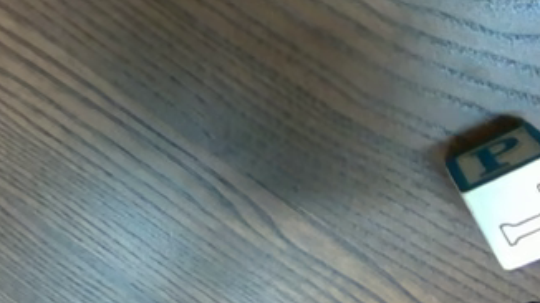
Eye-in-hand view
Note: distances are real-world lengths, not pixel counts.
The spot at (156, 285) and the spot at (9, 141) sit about 3 inches from each other.
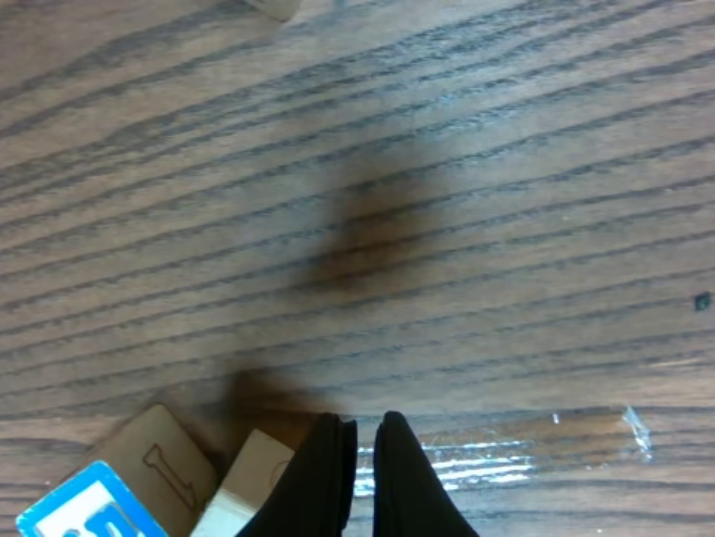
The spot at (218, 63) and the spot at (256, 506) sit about 4 inches from each other.
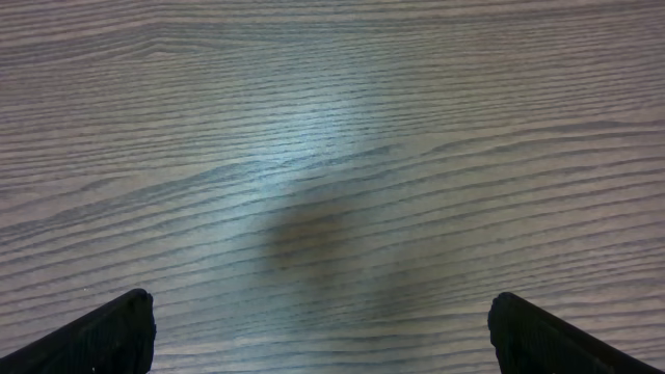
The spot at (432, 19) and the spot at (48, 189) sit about 11 inches from each other.
